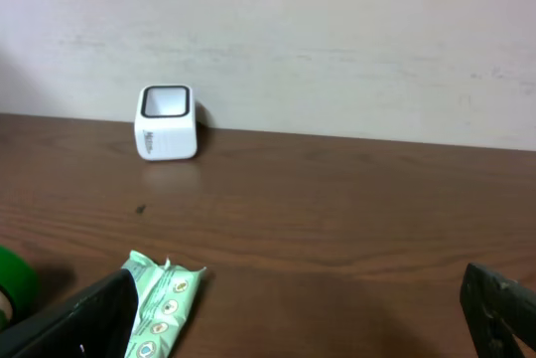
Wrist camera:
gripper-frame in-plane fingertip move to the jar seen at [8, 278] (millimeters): left: 213 / down: 97
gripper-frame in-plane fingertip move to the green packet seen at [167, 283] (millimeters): left: 106 / down: 121
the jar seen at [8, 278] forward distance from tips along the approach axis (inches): 4.4
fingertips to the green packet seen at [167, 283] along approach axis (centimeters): 13.4
